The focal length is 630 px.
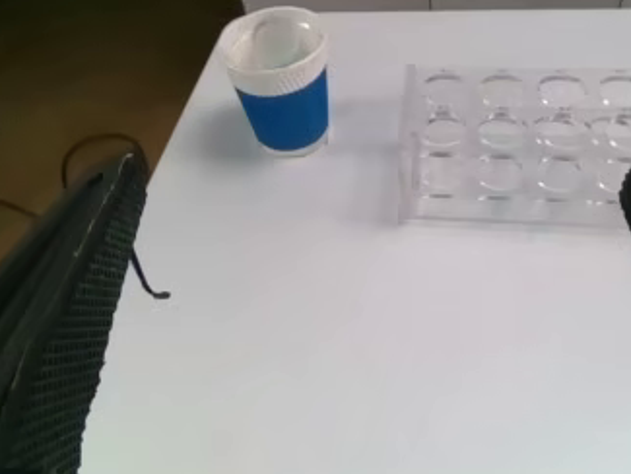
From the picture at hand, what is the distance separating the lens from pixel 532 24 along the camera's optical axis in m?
0.54

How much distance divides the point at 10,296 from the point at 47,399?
0.01 m

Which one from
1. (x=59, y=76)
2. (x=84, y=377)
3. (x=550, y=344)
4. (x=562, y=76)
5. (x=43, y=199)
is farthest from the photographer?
(x=59, y=76)

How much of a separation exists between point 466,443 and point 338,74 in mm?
326

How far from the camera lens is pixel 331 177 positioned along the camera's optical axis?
0.47 m

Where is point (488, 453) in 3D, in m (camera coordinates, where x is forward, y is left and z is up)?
(0.335, -0.091, -0.113)

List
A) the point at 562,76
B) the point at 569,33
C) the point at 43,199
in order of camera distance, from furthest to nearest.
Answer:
the point at 43,199, the point at 569,33, the point at 562,76

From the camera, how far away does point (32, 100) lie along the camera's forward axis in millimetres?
1854

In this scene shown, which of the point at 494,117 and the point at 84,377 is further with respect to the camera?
the point at 494,117

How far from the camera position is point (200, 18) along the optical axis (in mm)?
1983

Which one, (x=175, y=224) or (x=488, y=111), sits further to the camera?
(x=175, y=224)

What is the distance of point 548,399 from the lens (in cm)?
34.6

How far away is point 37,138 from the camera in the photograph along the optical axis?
5.717 feet

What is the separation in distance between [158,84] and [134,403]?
1.57 m

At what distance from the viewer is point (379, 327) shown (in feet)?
1.27

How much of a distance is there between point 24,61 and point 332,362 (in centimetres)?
196.9

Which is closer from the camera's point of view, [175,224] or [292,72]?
[292,72]

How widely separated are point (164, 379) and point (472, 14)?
41.1 centimetres

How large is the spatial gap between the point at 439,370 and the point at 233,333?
12.9 cm

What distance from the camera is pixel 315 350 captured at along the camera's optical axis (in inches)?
15.20

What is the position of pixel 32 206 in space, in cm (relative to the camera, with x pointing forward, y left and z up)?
(158.3, 71.3, 7.7)

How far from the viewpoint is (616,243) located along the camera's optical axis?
396 millimetres

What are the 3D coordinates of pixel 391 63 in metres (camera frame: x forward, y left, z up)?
(0.537, -0.066, 0.152)
